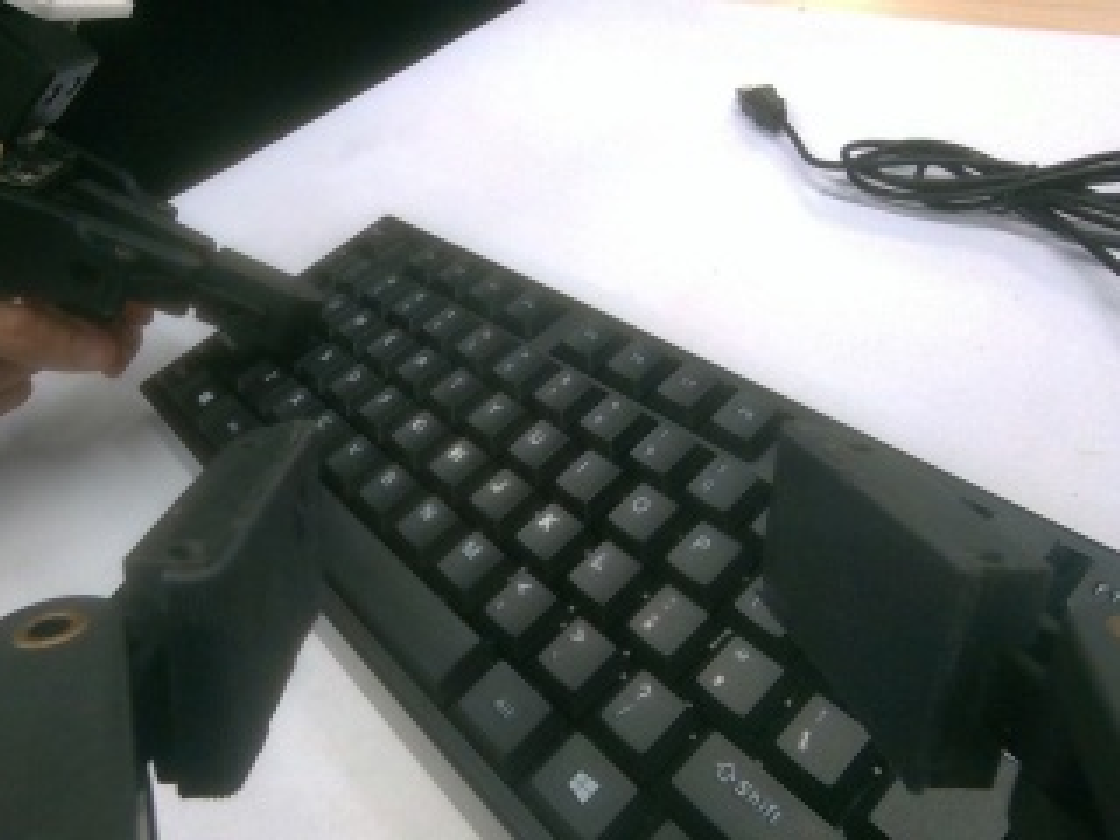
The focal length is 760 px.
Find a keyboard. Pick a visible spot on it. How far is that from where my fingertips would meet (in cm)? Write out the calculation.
Where the fingertips would meet: pixel (535, 464), depth: about 11.2 cm
Keyboard: pixel (551, 463), depth: about 20.9 cm
Ahead = object depth - fingertip depth = 20.9 - 11.2 = 9.7 cm
Right of the fingertips: about 1.2 cm
Down from the fingertips: about 0.5 cm
Total distance = sqrt(ahead^2 + right^2 + down^2) = sqrt(9.7^2 + 1.2^2 + 0.5^2) = 9.8 cm
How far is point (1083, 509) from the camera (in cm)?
18.6
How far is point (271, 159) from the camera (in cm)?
45.0
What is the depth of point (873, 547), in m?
0.078
